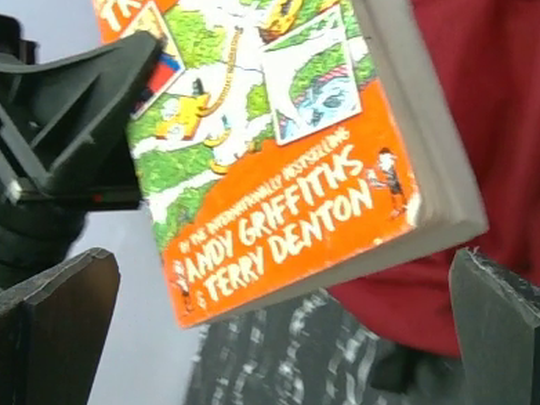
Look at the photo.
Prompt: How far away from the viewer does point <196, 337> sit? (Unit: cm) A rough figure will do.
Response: It's roughly 89 cm from the lens.

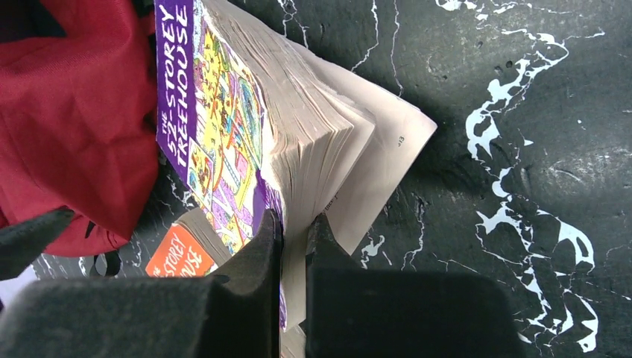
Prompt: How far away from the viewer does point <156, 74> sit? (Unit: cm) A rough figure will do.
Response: It's roughly 25 cm from the lens.

